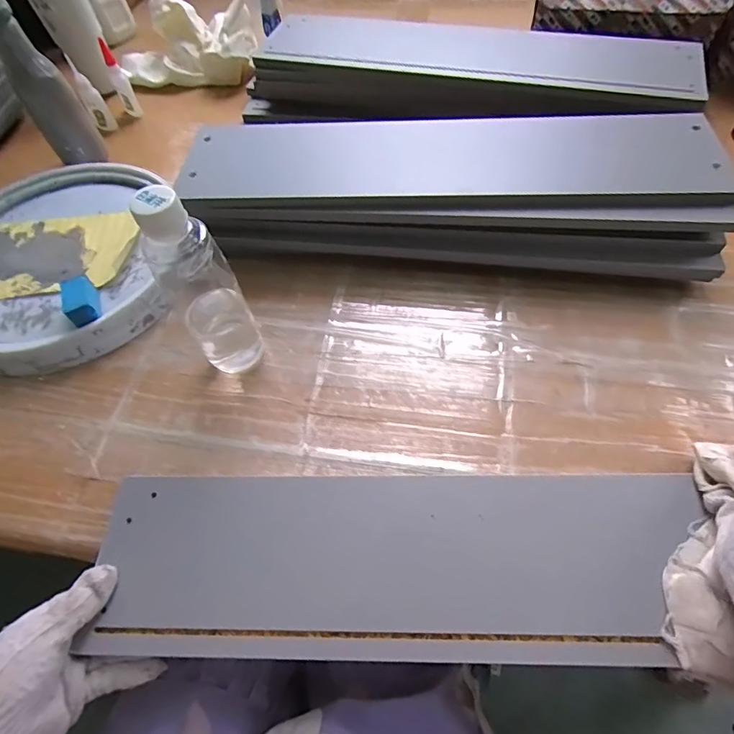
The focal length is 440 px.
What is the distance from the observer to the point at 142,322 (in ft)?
1.553

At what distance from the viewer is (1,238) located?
52.7 cm

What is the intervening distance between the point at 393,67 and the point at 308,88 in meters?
0.138

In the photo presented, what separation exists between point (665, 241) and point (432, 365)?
27.5cm

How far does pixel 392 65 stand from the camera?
0.684 m

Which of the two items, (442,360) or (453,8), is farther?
(453,8)

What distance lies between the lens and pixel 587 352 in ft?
1.424

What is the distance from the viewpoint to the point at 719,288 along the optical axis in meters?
0.468

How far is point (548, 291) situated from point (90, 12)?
77.6 cm

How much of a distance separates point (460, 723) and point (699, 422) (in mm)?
323

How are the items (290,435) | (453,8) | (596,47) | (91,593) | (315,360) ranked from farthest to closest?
1. (453,8)
2. (596,47)
3. (315,360)
4. (290,435)
5. (91,593)

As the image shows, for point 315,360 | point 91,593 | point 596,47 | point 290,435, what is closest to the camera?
point 91,593

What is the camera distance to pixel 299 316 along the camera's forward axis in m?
0.482

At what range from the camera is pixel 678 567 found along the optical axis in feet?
1.046

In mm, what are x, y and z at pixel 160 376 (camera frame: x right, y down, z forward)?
(-208, 10, 448)

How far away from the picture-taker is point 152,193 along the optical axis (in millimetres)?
301

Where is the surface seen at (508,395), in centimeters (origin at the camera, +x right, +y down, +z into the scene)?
(13.1, 2.6, 41.3)

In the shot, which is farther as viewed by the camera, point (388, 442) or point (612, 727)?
point (612, 727)

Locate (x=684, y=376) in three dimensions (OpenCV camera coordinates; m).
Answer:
(0.296, 0.009, 0.414)

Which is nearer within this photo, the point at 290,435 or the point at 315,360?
the point at 290,435

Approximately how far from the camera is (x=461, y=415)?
408mm

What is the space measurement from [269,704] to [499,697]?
773 mm

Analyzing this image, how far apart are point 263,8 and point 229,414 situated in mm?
691
